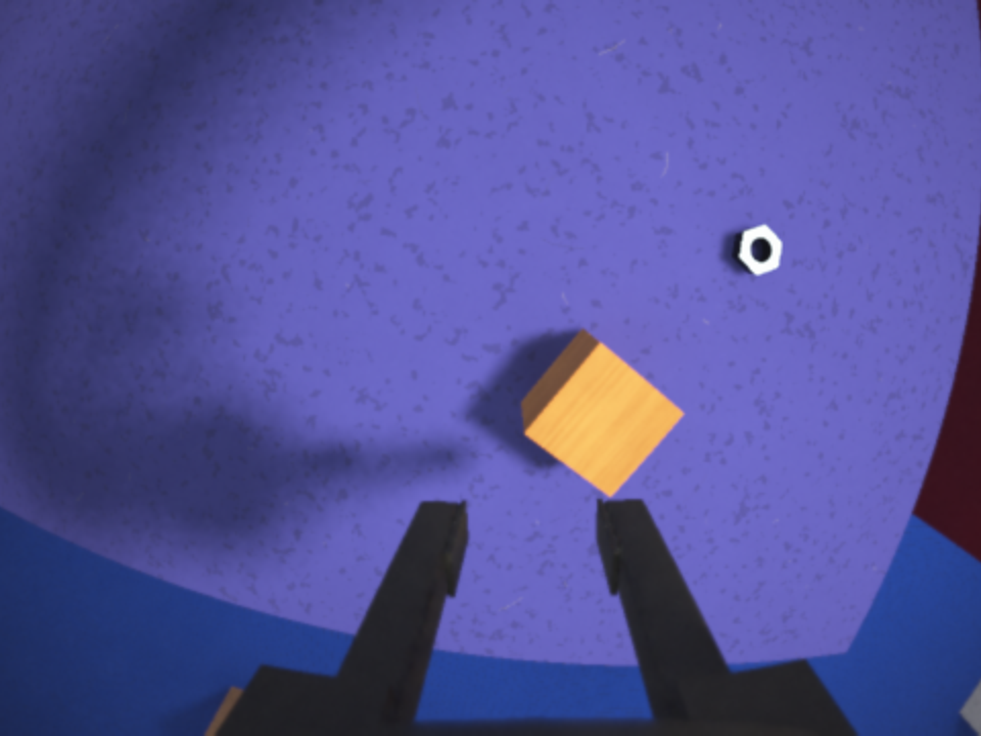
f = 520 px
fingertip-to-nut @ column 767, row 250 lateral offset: right by 10.8 cm
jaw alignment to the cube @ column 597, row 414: right by 2.4 cm and up by 2.1 cm
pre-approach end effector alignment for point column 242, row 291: left by 13.4 cm and up by 6.9 cm
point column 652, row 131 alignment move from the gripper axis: right by 5.4 cm and up by 13.8 cm
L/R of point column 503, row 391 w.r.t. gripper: left
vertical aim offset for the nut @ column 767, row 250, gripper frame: up by 8.7 cm
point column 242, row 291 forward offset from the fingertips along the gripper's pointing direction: 7.6 cm
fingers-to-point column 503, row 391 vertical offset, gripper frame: up by 2.1 cm
